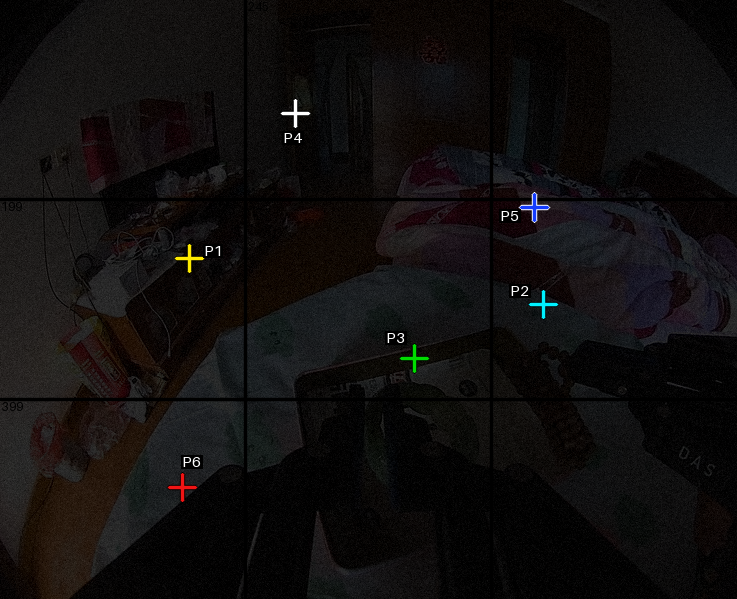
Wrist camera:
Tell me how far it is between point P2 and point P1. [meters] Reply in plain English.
It's about 1.221 m.
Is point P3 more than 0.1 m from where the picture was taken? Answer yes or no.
Yes
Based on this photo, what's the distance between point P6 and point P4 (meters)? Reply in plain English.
About 3.234 m, straight-line.
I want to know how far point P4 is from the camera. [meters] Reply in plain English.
Estimated at 2.517 m.
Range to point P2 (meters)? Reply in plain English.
About 0.325 m.
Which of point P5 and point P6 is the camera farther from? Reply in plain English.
Point P5, by depth.
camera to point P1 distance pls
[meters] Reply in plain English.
I'd estimate 1.036 m.
